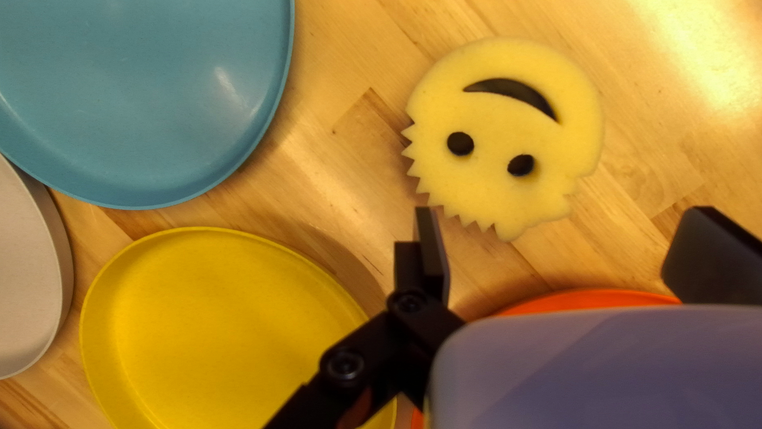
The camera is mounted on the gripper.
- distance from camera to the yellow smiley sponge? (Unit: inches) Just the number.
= 8.5
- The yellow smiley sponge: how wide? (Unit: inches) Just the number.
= 3.7
